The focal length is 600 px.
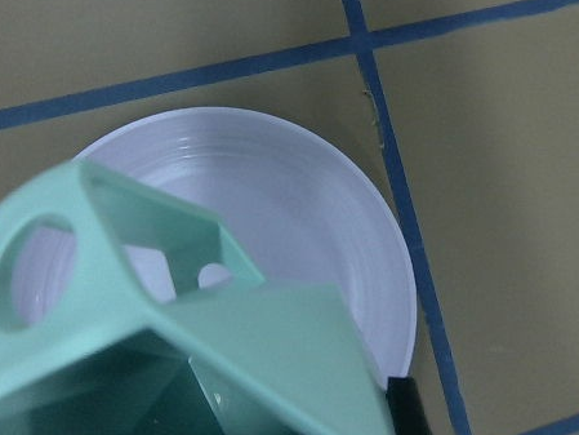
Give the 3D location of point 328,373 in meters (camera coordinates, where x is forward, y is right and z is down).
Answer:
(0.122, 0.008, 0.032)

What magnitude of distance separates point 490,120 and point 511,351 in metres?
0.133

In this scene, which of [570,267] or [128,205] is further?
[570,267]

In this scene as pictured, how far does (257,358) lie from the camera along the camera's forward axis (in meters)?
0.107

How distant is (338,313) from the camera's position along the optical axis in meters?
0.159

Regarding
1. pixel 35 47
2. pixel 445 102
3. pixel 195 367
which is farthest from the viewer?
pixel 445 102

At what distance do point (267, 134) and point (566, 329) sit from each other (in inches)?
8.17

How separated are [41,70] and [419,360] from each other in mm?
253

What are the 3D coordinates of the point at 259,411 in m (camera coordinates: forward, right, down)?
(0.179, -0.009, 0.057)

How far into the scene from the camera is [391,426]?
12.5cm

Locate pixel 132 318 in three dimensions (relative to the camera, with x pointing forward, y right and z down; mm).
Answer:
(95, -24, 16)

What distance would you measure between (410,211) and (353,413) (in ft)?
0.743

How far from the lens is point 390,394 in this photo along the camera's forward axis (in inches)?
5.80

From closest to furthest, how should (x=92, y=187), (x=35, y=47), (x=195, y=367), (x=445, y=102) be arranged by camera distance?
(x=92, y=187)
(x=195, y=367)
(x=35, y=47)
(x=445, y=102)

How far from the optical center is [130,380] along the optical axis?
0.159 metres

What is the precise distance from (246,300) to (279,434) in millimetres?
69

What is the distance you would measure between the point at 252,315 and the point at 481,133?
0.257 metres

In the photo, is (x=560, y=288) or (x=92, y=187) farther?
(x=560, y=288)

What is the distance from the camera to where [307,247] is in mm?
322

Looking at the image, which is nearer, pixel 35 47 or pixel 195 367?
pixel 195 367

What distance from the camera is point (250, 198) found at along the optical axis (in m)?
0.316

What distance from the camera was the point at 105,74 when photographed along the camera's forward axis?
315mm

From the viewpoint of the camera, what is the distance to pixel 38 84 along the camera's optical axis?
1.023ft
